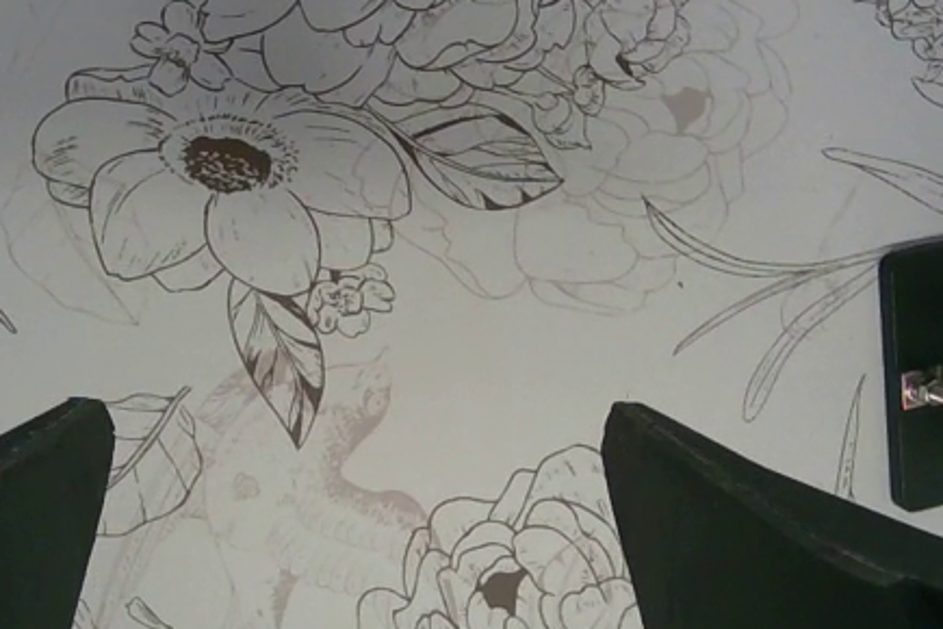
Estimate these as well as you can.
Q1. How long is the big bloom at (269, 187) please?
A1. 100 millimeters.

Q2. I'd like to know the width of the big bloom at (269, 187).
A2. 54 millimeters.

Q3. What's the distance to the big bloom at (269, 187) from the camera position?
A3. 231 millimeters.

